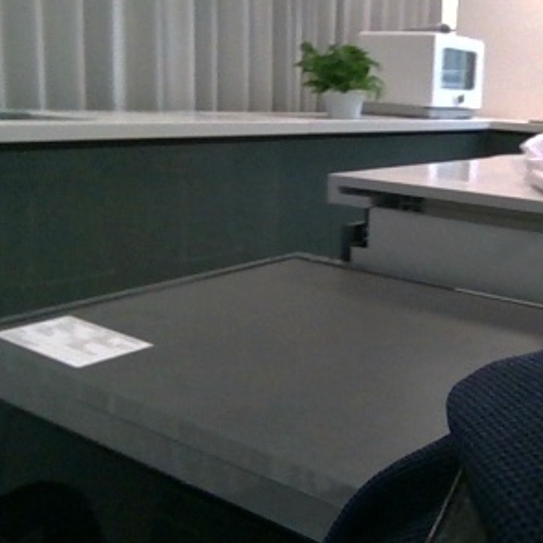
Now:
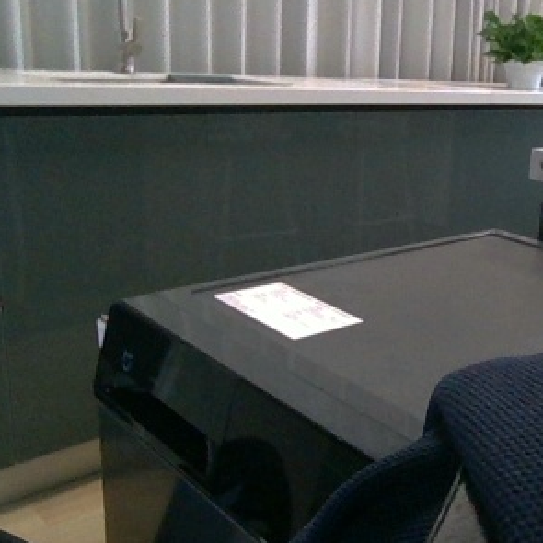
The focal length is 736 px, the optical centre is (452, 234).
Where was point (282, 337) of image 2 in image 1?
[64, 366]
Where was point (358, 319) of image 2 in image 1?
[148, 344]
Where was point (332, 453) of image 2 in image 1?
[108, 467]
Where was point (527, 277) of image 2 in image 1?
[323, 294]
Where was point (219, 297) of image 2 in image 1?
out of view
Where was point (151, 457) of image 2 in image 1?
out of view
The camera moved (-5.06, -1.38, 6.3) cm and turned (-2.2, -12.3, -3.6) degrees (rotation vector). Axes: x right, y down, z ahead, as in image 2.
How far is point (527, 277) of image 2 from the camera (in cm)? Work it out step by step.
In image 1: (323, 294)
Lens distortion: small
With the camera's turn undone = (323, 294) rotated by (2.2, 12.3, 3.6) degrees = (480, 262)
Disparity in x = 480 - 527 = -47 px
Pixels from centre = 480 - 452 = 28 px
Depth = (focal length × move right - pixels from centre × move ahead) / disparity = (736 × (-5.06) - 28 × 6.3) / (-47) = (-3724.16 - 176.4) / (-47) = -3900.56 / (-47) = 83.0 cm
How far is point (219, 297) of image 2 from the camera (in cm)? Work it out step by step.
In image 1: out of view, so can't triangulate
Depth ≈ 67.4 cm
